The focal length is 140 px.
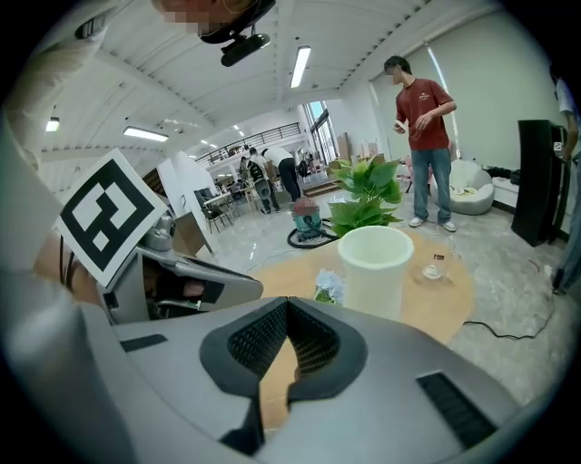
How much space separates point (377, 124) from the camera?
2.372m

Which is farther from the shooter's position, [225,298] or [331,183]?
[331,183]

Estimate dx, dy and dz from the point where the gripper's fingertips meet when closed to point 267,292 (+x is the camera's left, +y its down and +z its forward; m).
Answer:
(0.063, 0.152, 0.317)

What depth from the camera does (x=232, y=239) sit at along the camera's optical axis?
2.420 metres

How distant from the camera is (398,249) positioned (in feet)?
0.406

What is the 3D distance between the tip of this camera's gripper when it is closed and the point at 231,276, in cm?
5.8

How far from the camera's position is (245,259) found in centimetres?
166.2

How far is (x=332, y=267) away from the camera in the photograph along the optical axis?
0.438 m

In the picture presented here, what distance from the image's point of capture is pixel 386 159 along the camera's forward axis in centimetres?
267.8

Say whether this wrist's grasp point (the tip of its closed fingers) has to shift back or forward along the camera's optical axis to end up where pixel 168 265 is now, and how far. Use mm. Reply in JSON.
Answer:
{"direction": "back", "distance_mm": 22}

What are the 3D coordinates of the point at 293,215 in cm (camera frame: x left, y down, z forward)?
(-5.6, -17.1, 156.5)

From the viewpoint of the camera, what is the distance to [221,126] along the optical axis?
120.66 inches

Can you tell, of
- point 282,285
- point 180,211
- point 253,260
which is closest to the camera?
point 282,285

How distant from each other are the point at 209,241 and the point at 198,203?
2.047 metres

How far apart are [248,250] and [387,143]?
379.1 centimetres

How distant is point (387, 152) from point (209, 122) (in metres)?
4.586

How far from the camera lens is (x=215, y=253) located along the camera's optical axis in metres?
2.094

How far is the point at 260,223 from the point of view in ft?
9.070

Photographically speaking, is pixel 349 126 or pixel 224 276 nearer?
pixel 224 276

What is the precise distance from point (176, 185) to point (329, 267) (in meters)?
5.561

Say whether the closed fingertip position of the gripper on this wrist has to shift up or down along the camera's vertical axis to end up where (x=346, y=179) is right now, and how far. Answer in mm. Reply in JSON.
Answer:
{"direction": "up", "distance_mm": 178}

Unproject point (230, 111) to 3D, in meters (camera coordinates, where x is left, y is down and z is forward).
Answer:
(1.549, -3.129, 2.785)

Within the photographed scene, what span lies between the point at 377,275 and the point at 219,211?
3.562 meters

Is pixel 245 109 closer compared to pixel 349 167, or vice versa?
pixel 349 167

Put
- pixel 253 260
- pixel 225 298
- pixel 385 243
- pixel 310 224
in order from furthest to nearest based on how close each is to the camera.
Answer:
pixel 253 260 > pixel 310 224 > pixel 385 243 > pixel 225 298

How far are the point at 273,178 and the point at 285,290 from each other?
3072mm

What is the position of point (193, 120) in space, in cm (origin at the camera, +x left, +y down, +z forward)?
(233.8, -269.2, 242.5)
